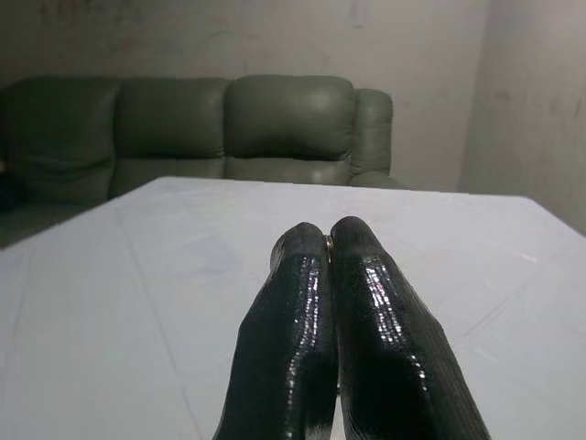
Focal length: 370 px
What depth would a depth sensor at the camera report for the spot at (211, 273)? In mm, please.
394 mm, roughly.

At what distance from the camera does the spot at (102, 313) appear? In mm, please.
About 322 mm from the camera.

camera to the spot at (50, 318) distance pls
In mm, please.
That's 314 mm.

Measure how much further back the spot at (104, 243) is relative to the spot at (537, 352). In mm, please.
by 183 mm

